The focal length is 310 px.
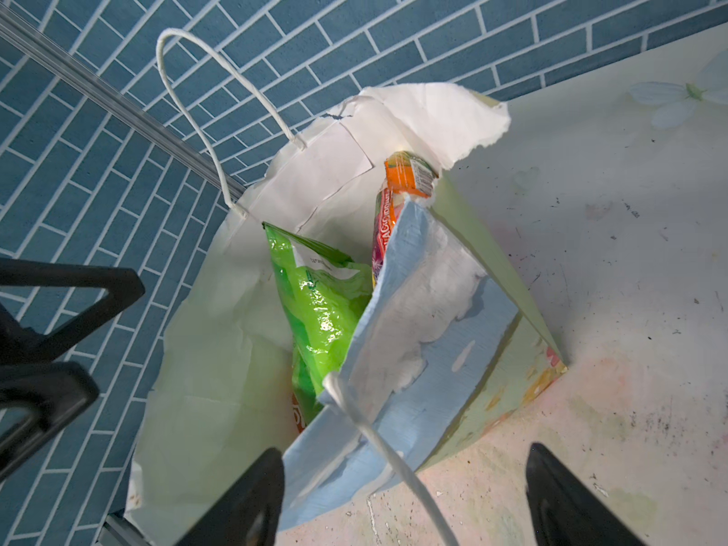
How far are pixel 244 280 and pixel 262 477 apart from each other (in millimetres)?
193

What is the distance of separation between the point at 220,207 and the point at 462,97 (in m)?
0.883

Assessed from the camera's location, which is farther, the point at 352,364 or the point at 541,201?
the point at 541,201

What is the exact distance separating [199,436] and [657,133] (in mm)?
519

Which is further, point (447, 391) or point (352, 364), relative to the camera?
point (447, 391)

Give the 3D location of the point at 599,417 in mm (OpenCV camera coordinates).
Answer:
(219, 126, 260)

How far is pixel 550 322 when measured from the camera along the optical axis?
1.036ft

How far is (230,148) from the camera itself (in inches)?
31.22

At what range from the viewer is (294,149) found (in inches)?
9.26

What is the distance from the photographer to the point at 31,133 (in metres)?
0.637

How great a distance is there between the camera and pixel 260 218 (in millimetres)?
252

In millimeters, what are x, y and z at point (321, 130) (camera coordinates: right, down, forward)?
(-29, -94, 227)

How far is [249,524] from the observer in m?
0.072

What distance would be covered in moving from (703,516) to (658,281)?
0.184 m

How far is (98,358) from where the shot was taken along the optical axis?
0.681 meters

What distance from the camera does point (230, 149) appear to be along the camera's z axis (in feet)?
2.621

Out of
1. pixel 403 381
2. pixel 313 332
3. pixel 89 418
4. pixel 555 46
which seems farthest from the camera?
pixel 89 418

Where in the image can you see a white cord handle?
[383, 446]
